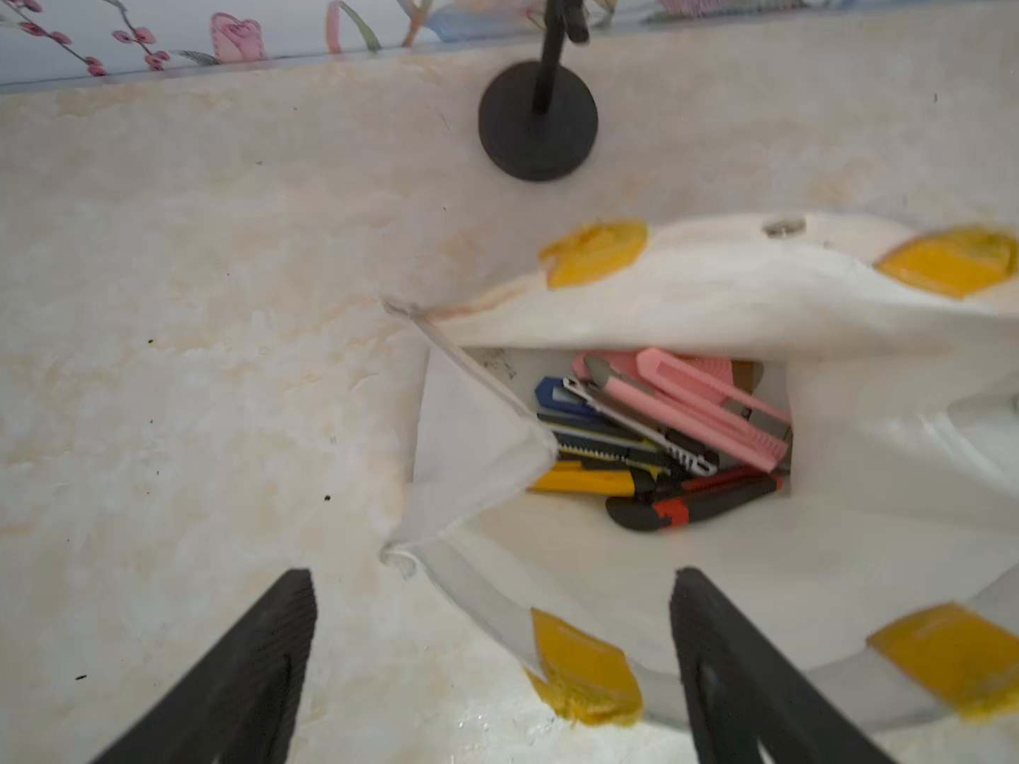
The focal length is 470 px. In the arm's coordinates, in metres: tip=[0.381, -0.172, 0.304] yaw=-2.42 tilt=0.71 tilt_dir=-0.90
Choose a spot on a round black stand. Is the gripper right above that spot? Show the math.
Round black stand: at (538, 120)
Going straight down, the gripper lands at: (480, 489)
Offset right in the image ≈ 0.050 m
Offset up in the image ≈ 0.301 m
Image right, in the arm's axes = (cos(yaw), sin(yaw)) = (cos(-2.42), sin(-2.42)) = (-0.751, -0.661)
Image up, in the arm's axes = (-sin(yaw), cos(yaw)) = (0.661, -0.751)
Move = offset right × image right + offset up × image up = 0.050 × (-0.751, -0.661) + 0.301 × (0.661, -0.751) = (0.161, -0.259) m
New position = tip + move = (0.381, -0.172) + (0.161, -0.259) = (0.542, -0.431) m
Distance to move = √(0.161² + (-0.259)²) = 0.305 m
Lined up (within 0.02 m)? 0.305 ≥ 0.02, so no
